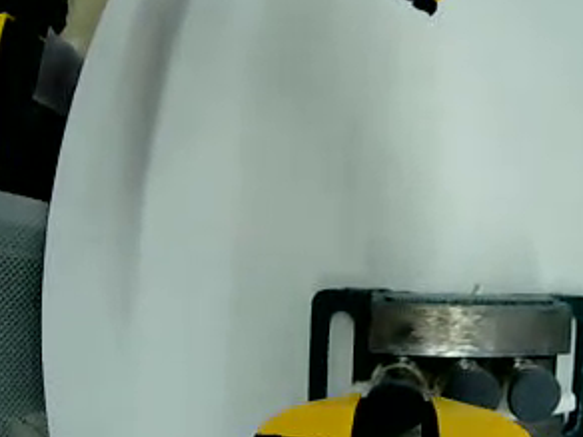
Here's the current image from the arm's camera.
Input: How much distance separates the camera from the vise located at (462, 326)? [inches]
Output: 5.5 in
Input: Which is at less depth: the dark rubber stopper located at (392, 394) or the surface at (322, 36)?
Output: The dark rubber stopper located at (392, 394)
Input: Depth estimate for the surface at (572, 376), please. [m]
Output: 0.161 m
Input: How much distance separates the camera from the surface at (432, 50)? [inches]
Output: 8.1 in
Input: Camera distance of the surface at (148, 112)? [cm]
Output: 24.1 cm
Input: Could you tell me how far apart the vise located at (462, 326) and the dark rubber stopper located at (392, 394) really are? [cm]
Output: 4.3 cm
